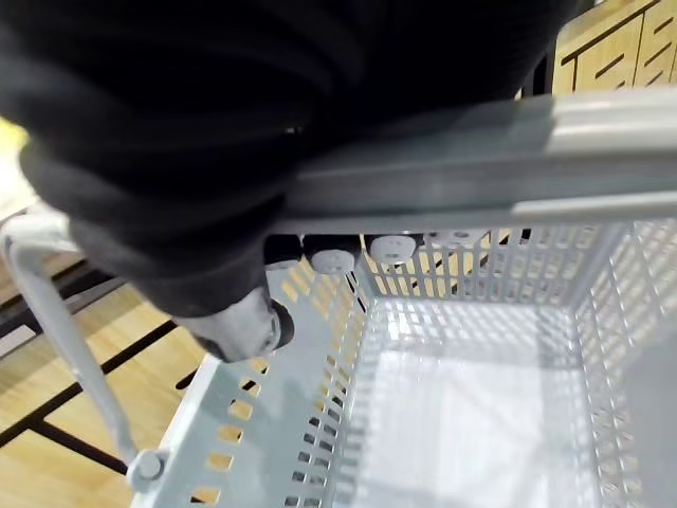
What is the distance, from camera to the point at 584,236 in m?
0.268

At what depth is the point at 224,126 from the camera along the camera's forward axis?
0.152ft

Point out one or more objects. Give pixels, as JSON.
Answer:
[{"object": "mesh wall", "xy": [276, 424]}]

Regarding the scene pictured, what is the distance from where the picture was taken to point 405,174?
6.5cm

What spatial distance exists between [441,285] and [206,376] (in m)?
0.268

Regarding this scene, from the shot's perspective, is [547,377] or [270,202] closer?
[270,202]

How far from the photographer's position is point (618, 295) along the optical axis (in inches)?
9.91

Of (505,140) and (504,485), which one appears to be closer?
(505,140)

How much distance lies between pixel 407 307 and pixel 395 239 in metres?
0.286

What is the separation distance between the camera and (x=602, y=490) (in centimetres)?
24.4

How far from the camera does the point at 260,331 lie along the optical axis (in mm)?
91

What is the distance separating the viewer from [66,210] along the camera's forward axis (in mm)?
51

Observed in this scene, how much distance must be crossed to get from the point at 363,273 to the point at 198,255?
0.296 meters

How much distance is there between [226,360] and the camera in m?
0.097

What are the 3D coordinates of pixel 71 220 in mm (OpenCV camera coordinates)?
(-46, -8, 57)

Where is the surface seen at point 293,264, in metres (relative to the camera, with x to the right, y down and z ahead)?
(-0.012, -0.001, 0.108)

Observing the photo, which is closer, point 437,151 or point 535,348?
point 437,151
